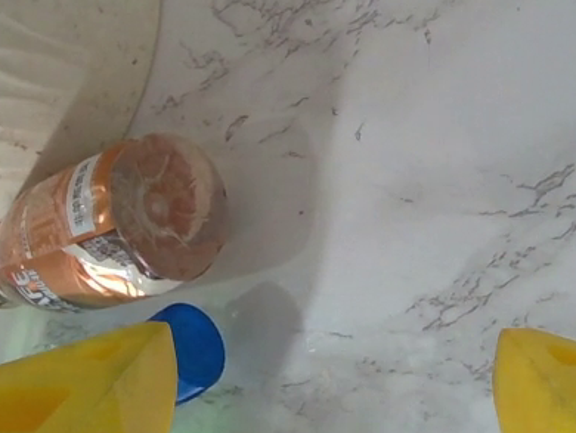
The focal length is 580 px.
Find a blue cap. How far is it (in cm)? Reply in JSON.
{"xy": [200, 345], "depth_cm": 20.7}
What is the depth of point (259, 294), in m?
0.23
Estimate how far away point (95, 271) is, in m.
0.20
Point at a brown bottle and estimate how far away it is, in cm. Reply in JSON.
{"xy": [123, 226], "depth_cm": 19.0}
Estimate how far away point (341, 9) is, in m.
0.23
